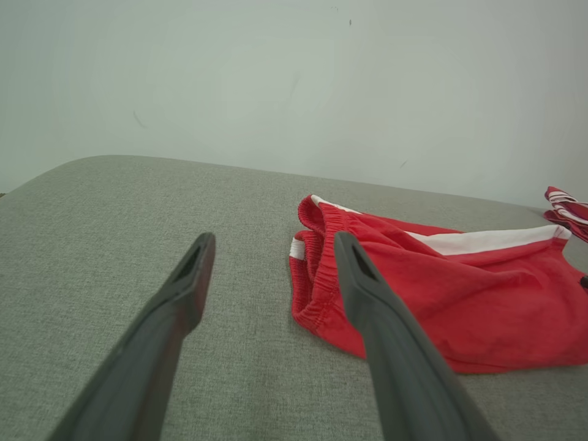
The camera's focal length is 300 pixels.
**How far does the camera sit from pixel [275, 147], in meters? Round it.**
0.58 meters

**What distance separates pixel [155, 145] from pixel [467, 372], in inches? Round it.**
23 inches

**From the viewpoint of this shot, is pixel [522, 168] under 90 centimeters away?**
yes

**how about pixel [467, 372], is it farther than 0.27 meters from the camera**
no

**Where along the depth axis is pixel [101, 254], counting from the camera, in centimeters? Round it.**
23 centimeters

